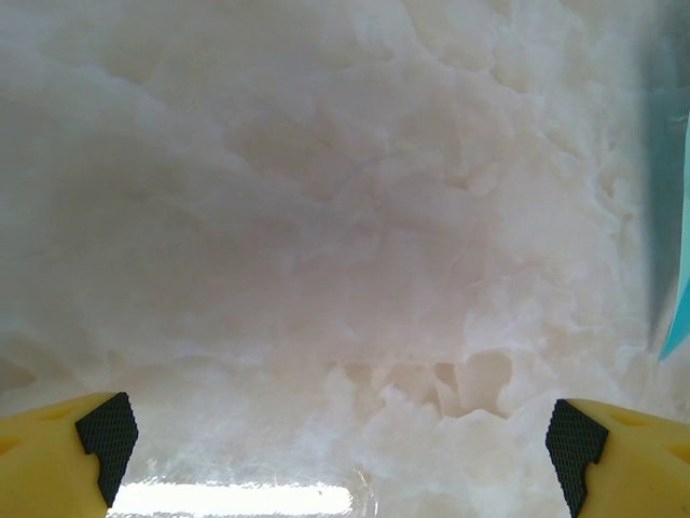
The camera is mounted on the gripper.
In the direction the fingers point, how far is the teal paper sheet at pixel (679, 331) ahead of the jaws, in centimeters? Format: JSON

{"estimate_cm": 11.1}

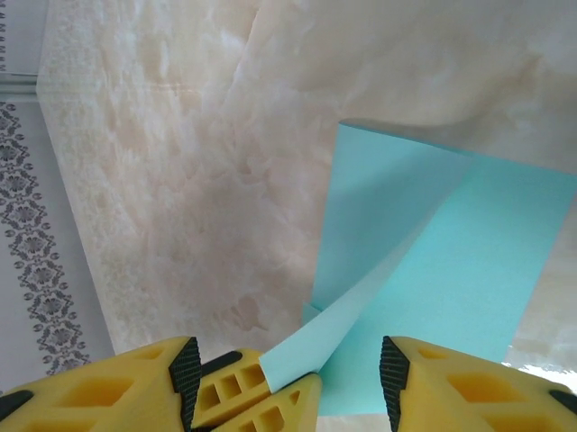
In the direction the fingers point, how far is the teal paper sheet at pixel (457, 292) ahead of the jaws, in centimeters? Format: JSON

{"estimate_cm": 4.5}

